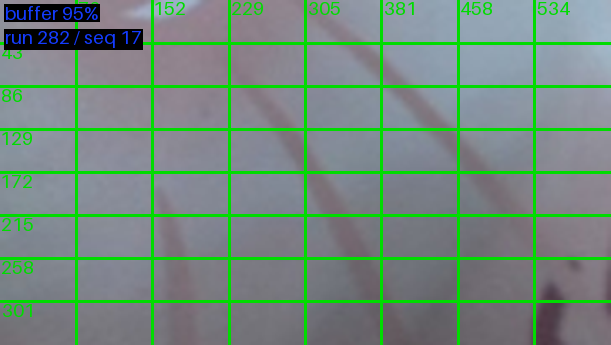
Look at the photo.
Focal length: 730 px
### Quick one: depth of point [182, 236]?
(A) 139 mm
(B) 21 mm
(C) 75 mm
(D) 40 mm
(D)

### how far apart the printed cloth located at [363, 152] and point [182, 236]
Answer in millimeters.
11 mm

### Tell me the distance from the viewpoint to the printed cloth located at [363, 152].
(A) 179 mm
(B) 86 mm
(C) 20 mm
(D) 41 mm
(D)

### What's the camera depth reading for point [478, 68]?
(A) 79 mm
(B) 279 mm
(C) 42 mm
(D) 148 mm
(C)

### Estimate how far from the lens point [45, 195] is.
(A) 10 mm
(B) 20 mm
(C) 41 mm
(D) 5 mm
(C)

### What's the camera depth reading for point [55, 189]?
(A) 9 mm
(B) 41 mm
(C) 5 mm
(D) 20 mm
(B)

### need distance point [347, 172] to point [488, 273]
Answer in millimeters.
9 mm

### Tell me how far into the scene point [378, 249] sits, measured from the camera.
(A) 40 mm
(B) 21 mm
(A)

